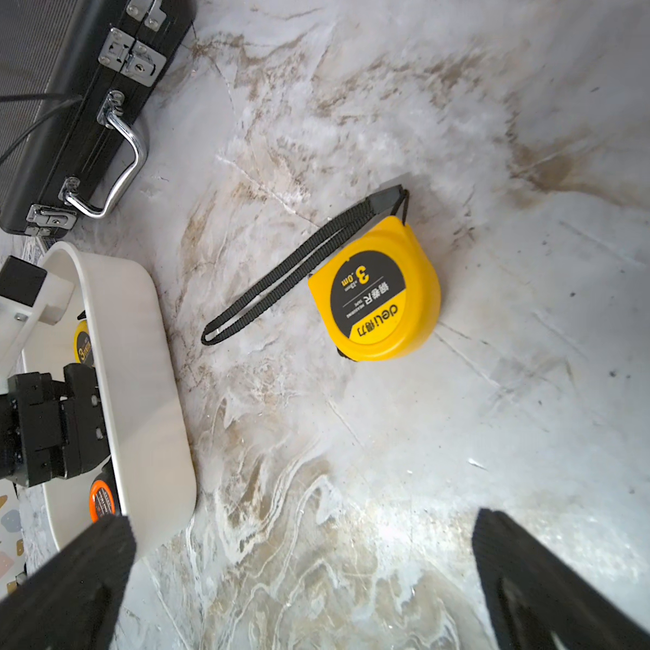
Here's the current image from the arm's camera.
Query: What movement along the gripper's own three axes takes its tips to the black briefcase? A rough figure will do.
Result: 15 centimeters to the left, 13 centimeters up, 25 centimeters forward.
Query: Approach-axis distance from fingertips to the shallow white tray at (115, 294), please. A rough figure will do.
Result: 19 centimeters.
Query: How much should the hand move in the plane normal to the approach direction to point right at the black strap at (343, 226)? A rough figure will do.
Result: 2 centimeters to the right, 4 centimeters up.
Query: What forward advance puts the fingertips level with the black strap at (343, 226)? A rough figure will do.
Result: 14 centimeters.
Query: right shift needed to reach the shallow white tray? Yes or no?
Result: No.
